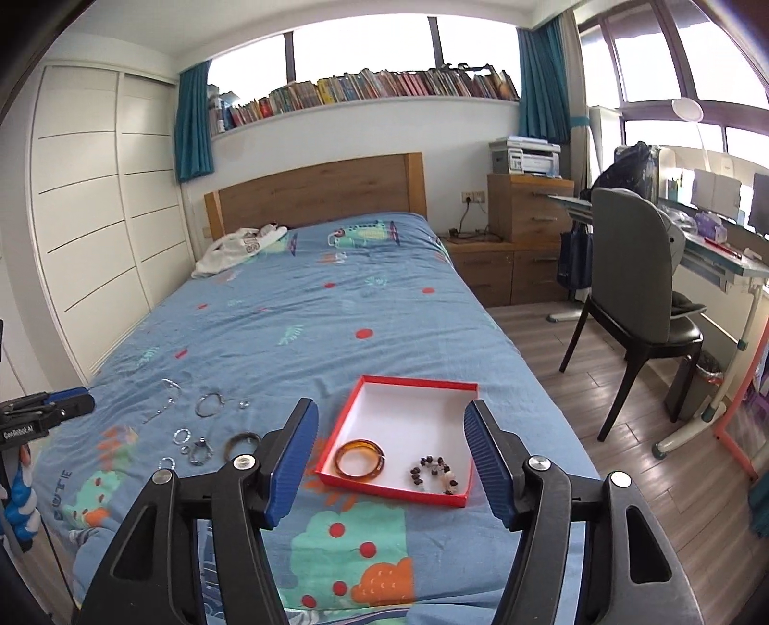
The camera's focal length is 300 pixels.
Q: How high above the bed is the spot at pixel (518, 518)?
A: 283 mm.
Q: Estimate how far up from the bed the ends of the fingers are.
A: 265 mm.
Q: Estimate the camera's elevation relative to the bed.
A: 360 mm.
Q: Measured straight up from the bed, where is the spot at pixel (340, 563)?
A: 0 mm.
